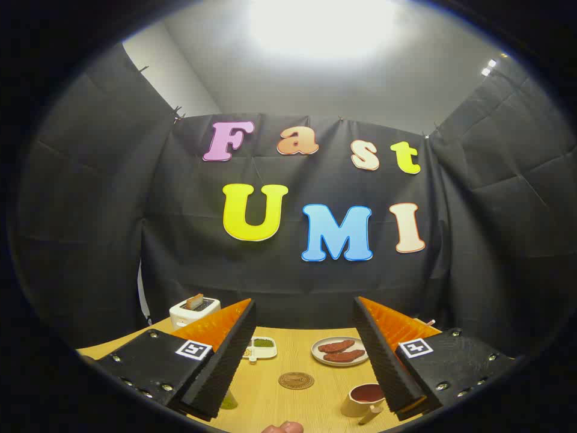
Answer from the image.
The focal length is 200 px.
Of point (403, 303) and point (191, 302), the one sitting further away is point (403, 303).
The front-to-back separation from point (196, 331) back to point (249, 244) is 77cm.
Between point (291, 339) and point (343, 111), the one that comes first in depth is point (291, 339).
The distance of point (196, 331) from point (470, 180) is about 117cm.
